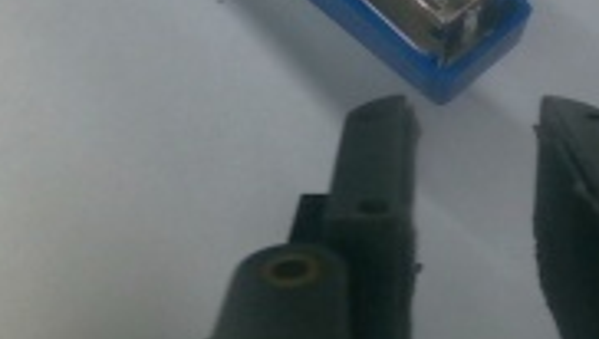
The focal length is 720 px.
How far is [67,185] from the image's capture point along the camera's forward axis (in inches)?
6.12

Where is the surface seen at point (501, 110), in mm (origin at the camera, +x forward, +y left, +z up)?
(153, -45, 13)

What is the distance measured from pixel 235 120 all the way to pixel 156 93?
0.061 ft

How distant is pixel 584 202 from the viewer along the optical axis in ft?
0.238

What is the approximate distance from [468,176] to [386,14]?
0.141 ft

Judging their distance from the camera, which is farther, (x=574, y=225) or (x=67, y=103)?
(x=67, y=103)

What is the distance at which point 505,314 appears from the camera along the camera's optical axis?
0.454ft

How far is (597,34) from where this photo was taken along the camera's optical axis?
0.157 metres

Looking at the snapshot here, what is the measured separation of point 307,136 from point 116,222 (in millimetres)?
42

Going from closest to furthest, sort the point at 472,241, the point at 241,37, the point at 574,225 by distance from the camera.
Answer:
the point at 574,225 → the point at 472,241 → the point at 241,37

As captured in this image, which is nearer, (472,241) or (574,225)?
(574,225)

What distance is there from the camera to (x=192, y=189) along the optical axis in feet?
0.502

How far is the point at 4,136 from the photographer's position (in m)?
0.161

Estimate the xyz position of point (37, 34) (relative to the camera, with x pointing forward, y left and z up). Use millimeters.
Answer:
(169, 58, 31)

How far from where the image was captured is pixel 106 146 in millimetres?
158

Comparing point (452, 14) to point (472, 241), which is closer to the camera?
point (452, 14)

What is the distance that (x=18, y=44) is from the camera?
0.552 ft

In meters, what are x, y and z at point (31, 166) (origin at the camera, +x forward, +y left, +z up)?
(0.158, 0.054, 0.001)

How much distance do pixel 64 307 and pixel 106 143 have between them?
3.4 centimetres

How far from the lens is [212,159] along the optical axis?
155mm

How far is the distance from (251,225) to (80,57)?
0.055 m

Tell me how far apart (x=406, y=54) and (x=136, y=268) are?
69 millimetres

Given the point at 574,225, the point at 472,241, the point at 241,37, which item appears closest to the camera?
the point at 574,225
